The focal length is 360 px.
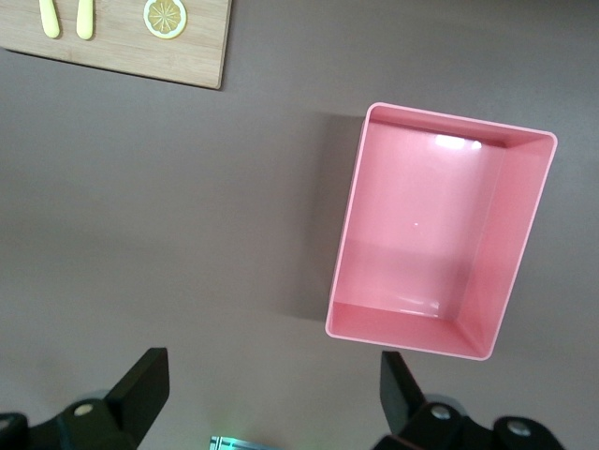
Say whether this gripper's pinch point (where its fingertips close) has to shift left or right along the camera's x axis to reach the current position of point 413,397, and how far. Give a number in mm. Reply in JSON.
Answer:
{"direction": "right", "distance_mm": 46}

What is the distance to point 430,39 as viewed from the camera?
0.518 m

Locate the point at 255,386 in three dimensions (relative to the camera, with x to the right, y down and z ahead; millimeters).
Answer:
(-84, 286, 646)

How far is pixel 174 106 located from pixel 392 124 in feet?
1.081

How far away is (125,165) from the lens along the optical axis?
1.857 feet

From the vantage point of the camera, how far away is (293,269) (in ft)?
1.959

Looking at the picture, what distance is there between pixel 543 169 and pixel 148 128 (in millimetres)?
556

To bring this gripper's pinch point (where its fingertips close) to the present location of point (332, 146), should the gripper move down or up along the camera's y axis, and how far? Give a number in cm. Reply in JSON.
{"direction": "up", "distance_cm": 18.1}

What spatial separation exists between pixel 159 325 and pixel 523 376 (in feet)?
2.096

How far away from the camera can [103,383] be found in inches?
25.65

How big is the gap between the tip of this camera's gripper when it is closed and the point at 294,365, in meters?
0.505

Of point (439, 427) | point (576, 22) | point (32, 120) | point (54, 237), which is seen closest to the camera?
point (439, 427)

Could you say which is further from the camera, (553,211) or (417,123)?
(553,211)

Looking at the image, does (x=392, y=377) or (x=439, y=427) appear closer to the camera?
(x=439, y=427)

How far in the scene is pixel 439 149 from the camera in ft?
1.799

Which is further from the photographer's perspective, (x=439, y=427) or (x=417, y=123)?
(x=417, y=123)

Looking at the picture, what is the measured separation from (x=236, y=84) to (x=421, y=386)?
59.0 cm

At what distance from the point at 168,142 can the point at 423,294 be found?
1.562 ft

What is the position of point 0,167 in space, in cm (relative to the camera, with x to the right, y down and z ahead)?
(-48.0, -9.4, 57.1)

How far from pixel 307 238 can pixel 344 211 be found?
0.243ft

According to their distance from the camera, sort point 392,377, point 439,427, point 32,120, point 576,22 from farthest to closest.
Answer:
point 32,120, point 576,22, point 392,377, point 439,427

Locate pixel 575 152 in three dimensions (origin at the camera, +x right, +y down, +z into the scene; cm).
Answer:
(41.4, -11.2, 54.4)

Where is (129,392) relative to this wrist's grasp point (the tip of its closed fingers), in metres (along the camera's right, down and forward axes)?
(-0.045, -0.006, -0.048)

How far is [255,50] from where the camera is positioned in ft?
1.727

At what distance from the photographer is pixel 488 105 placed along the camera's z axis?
0.534 metres

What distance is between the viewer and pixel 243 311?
61.6cm

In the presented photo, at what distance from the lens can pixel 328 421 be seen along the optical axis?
65.7cm
